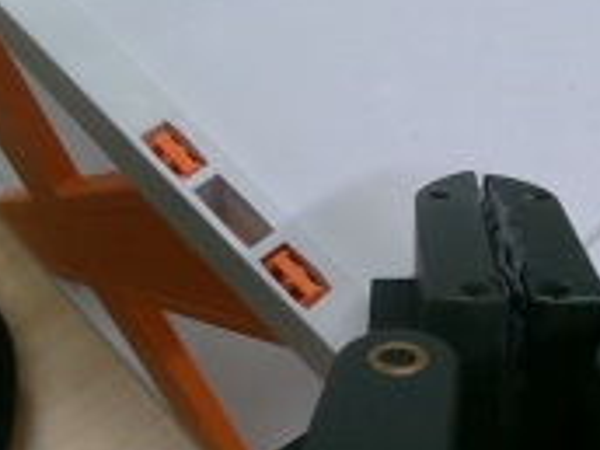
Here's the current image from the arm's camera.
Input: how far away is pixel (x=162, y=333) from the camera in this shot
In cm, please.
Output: 20.5 cm.
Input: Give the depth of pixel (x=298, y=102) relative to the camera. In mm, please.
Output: 123 mm.
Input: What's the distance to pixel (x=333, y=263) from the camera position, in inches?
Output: 3.9 in.
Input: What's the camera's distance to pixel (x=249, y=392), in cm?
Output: 26.8 cm.
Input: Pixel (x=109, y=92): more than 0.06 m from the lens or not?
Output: Yes.
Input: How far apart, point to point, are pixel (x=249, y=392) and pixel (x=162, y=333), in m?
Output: 0.072 m.
